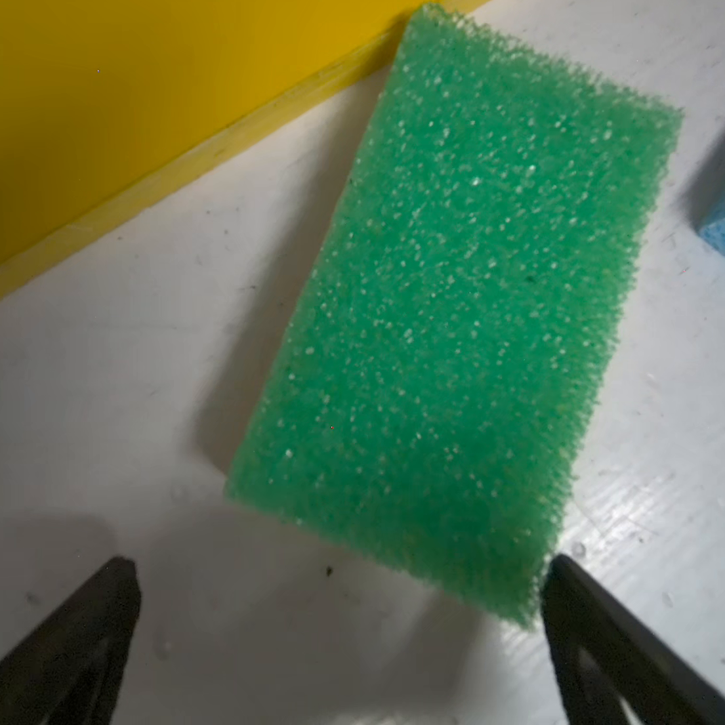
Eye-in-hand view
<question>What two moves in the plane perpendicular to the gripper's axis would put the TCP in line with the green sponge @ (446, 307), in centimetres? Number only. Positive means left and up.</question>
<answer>[-2.5, 4.7]</answer>
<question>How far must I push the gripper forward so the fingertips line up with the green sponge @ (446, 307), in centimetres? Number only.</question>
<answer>2.6</answer>
